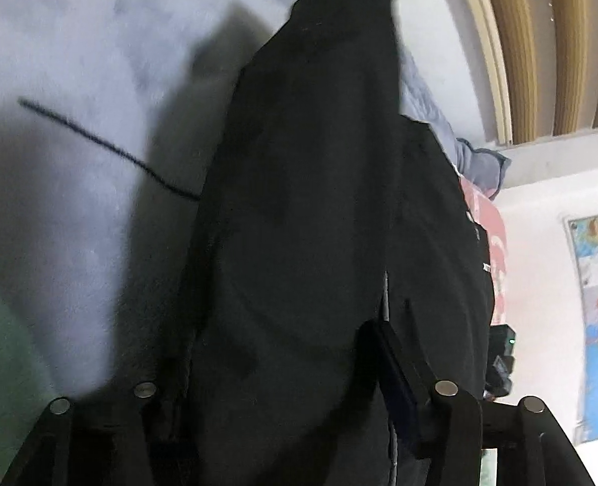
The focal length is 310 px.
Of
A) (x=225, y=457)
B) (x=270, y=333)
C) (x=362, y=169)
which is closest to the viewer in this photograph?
(x=225, y=457)

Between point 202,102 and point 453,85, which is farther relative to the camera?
point 453,85

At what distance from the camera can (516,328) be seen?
929 millimetres

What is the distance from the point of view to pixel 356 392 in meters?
0.099

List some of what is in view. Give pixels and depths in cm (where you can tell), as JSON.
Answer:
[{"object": "slatted wooden headboard", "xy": [583, 3]}, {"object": "large black garment", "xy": [306, 230], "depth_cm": 9.8}, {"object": "grey-blue blanket", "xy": [54, 79]}]

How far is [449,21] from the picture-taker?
1.864 ft

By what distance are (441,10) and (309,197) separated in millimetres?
790

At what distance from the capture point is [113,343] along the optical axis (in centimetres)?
7.9

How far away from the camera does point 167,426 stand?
0.066 meters

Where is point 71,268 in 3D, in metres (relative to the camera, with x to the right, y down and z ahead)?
(-0.064, 0.007, 0.071)

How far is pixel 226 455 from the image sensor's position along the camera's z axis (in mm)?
70

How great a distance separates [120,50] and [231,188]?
75 mm

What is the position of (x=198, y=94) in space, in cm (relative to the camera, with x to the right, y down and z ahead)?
(-4.5, -6.7, 12.4)

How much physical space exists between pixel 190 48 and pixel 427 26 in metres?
0.762

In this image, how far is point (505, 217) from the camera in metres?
1.047

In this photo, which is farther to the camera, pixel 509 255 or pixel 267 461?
pixel 509 255

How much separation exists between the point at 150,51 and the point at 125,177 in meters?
0.059

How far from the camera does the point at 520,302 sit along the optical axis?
0.948 meters
